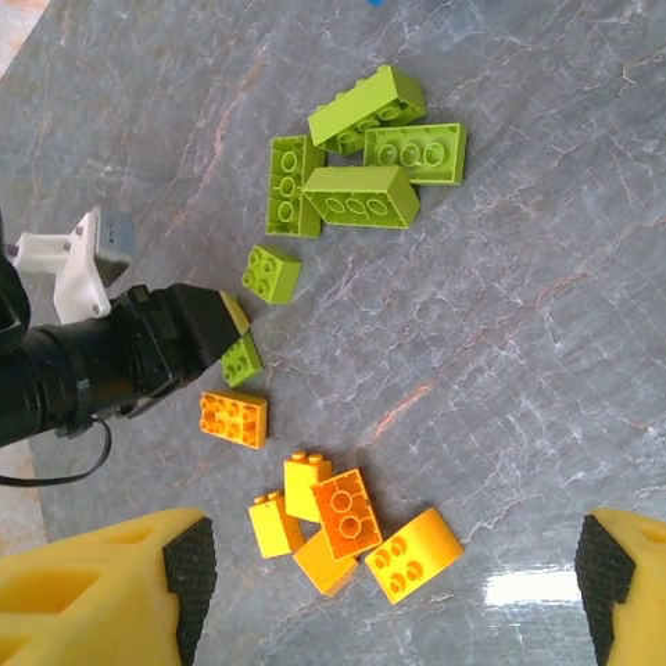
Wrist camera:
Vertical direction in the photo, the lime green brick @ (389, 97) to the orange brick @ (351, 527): down.
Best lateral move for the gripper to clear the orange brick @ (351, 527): right.
